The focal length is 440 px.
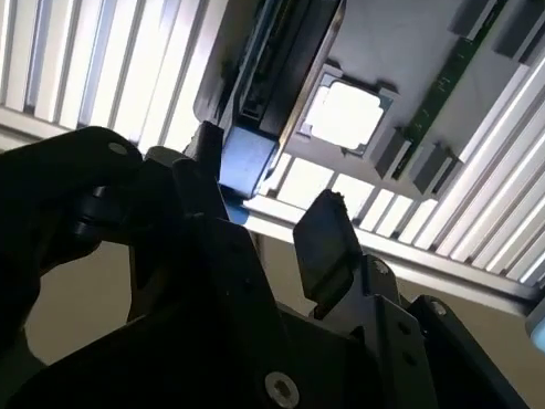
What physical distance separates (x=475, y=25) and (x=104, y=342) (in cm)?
28.8

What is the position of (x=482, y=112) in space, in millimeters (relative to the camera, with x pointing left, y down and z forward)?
(-154, -68, 327)

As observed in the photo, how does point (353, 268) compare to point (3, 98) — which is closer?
point (353, 268)

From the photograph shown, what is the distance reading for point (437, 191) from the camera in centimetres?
33.5

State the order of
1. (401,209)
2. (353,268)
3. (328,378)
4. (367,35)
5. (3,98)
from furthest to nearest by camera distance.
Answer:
(401,209) > (3,98) > (367,35) > (353,268) > (328,378)

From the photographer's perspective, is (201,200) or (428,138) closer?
(201,200)

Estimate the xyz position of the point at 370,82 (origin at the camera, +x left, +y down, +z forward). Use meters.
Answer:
(-0.069, -0.086, 0.310)

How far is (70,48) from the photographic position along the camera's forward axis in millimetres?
298

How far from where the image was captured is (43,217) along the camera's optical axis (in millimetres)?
80

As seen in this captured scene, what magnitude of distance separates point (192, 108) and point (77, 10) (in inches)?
3.96

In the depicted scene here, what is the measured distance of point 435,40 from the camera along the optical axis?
29.8 cm

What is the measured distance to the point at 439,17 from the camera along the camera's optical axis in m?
0.29

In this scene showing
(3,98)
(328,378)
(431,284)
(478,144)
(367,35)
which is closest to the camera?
(328,378)

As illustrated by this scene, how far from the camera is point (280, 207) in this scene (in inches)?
14.58

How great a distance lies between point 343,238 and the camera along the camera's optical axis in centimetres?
13.2

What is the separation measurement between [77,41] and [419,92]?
0.24 meters

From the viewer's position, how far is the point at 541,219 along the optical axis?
389mm

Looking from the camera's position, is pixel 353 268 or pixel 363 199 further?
pixel 363 199

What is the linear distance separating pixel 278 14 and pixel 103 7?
186 millimetres

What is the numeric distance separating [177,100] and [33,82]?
0.11 meters

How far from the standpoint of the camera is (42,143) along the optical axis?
0.09 metres

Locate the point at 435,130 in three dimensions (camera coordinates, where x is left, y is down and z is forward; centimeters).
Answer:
(-12.1, -5.5, 33.1)

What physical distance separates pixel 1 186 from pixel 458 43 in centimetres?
30.0
